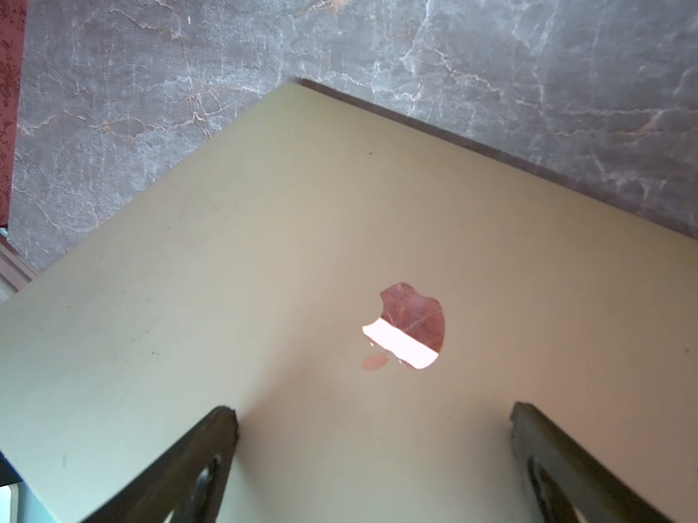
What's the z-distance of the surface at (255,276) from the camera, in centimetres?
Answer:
12.5 centimetres.
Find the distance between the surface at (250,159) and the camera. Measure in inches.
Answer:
6.5 inches.
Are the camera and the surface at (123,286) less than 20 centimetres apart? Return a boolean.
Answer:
True
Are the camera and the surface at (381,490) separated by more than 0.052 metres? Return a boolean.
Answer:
True
